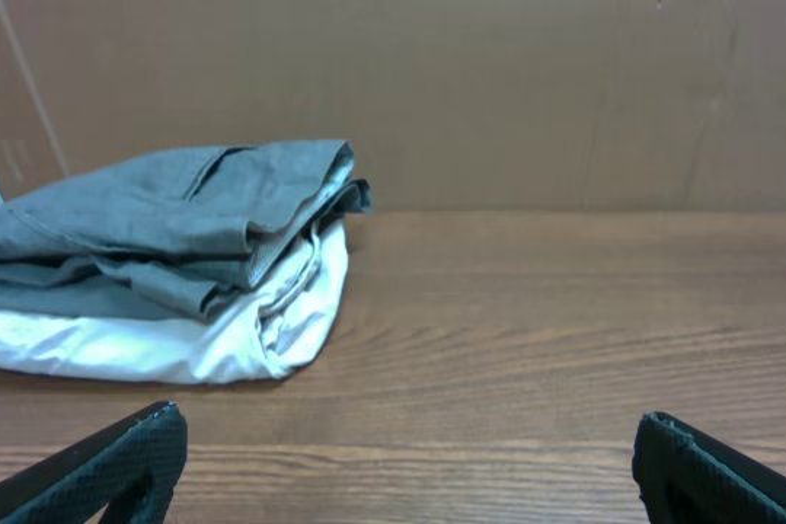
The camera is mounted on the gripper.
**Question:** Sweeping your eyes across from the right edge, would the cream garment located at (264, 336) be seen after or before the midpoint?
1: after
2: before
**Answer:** 1

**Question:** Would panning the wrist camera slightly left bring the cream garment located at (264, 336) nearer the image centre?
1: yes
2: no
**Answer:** 1

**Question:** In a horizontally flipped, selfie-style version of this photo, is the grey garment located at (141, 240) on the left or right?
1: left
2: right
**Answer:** 2

